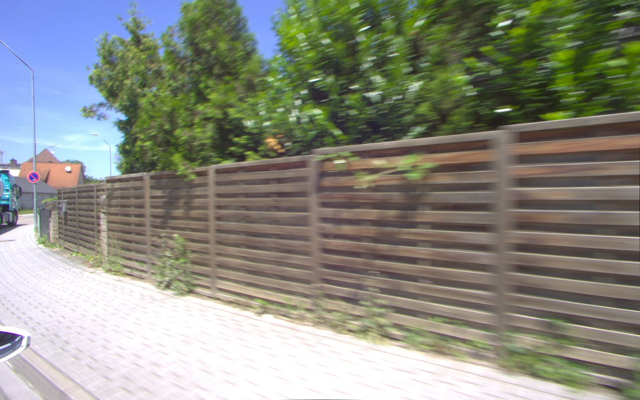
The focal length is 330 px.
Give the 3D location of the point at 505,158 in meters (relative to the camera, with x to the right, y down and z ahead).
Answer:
(1.40, -0.35, 2.46)

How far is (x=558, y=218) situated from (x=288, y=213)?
2.50m

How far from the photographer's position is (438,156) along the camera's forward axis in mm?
2775

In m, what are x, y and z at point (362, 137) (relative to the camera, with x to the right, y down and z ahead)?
(0.53, -0.83, 4.12)

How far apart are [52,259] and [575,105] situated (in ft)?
35.3

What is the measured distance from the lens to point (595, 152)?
2.20m

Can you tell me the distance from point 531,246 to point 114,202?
691 cm

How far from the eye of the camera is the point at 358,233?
10.7 ft

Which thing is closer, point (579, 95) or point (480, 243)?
point (480, 243)

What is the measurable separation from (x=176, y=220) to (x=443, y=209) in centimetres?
407

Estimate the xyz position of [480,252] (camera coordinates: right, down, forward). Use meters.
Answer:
(1.30, 0.36, 2.65)

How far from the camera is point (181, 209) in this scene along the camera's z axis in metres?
5.09

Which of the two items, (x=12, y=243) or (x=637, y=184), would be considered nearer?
(x=637, y=184)

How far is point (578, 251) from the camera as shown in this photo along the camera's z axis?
231 centimetres

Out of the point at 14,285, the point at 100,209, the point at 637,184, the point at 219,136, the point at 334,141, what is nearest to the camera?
the point at 637,184

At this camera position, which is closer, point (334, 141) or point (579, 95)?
point (579, 95)

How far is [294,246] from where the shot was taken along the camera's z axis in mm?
3765

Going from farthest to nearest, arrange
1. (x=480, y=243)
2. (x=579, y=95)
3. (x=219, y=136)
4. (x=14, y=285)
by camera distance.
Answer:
1. (x=14, y=285)
2. (x=219, y=136)
3. (x=579, y=95)
4. (x=480, y=243)

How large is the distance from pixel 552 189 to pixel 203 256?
4.20 metres

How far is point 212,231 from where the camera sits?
4595mm

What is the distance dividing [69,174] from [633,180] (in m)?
83.3

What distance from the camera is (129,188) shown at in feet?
19.9

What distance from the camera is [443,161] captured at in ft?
9.04
